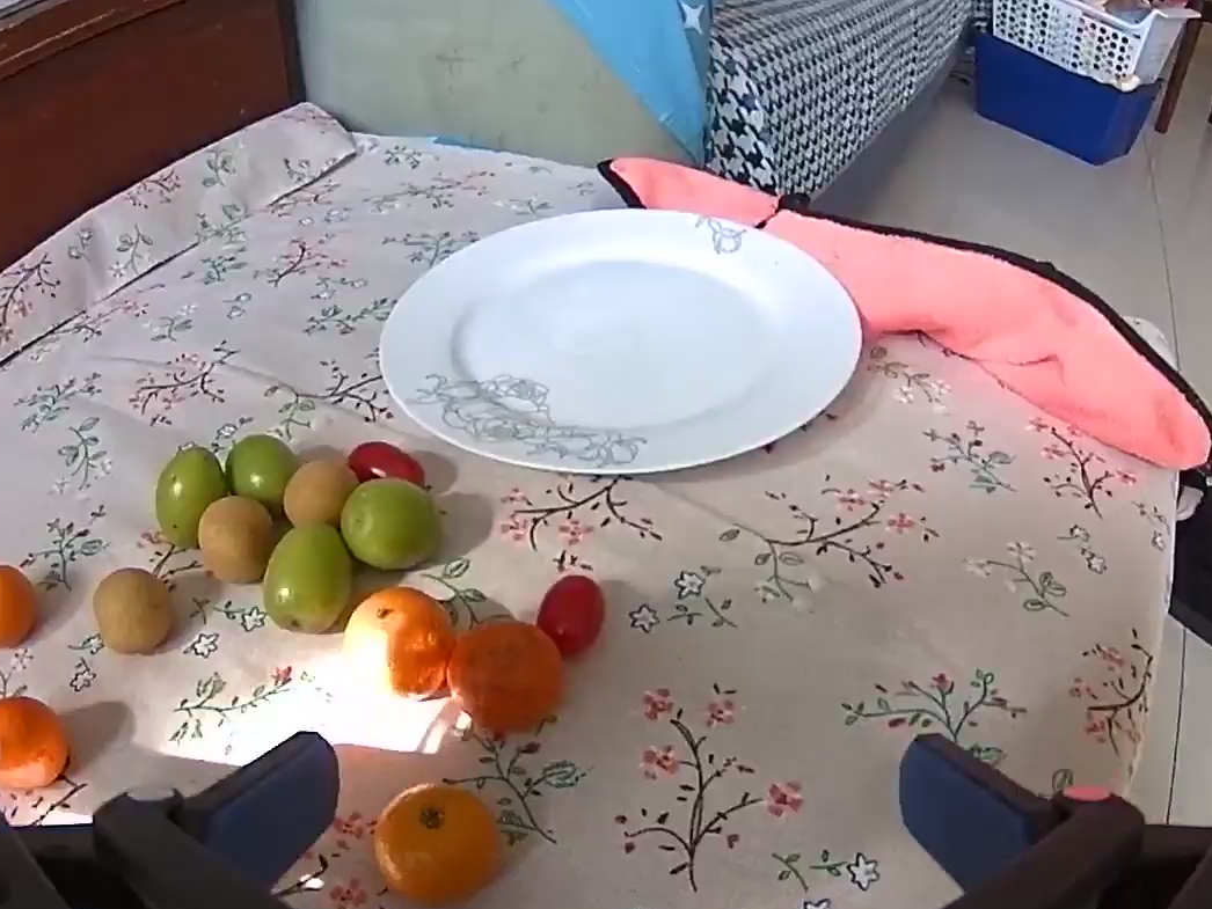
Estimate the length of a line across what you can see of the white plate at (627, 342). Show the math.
True size ≈ 20.3 cm
Edge pixels: (381, 341), (860, 341)
Apparent size = 860 − 381 = 479 px
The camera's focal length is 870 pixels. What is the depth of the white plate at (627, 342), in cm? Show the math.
Distance = focal length × true size ÷ apparent size = 870 × 20.3 ÷ 479 = 36.9 cm
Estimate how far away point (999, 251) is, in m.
0.340
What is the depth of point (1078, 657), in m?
0.259
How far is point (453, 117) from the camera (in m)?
0.553
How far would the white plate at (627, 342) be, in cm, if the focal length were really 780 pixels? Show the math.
Distance = focal length × true size ÷ apparent size = 780 × 20.3 ÷ 479 = 33.1 cm
